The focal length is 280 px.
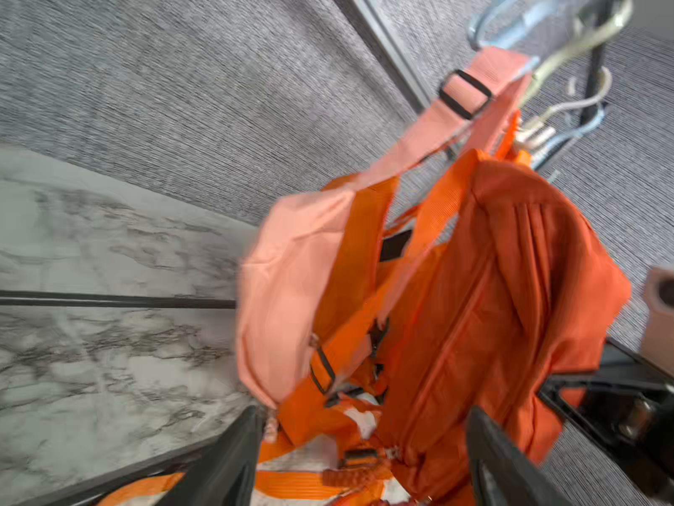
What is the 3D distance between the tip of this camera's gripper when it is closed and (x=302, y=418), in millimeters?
238

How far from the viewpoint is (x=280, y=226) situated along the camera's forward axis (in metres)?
0.239

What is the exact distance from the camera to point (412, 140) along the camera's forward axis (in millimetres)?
258

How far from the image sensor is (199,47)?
464mm

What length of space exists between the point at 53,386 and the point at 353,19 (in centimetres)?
63.0

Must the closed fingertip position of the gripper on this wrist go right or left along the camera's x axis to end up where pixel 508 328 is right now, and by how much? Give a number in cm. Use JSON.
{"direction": "right", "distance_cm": 11.9}

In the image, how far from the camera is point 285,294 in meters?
0.282

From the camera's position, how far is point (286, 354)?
30.8 cm

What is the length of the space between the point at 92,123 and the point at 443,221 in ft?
1.782

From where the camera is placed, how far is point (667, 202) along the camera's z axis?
1.819 ft

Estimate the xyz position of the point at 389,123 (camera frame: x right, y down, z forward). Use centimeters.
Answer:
(13.3, -29.8, 69.4)

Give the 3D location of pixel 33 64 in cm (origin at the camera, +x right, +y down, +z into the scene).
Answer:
(-39.6, -23.2, 41.0)

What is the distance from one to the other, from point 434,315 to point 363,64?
1.742ft

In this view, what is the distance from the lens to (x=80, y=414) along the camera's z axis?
272mm

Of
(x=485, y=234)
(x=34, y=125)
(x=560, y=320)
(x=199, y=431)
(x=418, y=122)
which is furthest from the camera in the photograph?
(x=34, y=125)

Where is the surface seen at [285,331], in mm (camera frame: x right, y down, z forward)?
(-52, 77, 299)

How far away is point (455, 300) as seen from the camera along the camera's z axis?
227 millimetres

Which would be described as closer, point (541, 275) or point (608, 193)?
point (541, 275)

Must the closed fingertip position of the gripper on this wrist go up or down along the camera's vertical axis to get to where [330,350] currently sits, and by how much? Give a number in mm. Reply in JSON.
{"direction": "down", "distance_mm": 40}

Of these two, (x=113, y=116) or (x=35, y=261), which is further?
(x=113, y=116)

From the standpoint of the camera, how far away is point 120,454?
27.0cm

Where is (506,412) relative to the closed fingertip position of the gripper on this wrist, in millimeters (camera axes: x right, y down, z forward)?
(110, 52, 92)

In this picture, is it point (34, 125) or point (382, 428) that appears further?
point (34, 125)

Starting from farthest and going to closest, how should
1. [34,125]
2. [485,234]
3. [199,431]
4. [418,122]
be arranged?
[34,125]
[199,431]
[418,122]
[485,234]

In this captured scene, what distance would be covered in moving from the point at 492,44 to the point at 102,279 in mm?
492

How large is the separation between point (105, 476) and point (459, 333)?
0.321 metres

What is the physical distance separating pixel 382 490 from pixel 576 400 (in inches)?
11.57
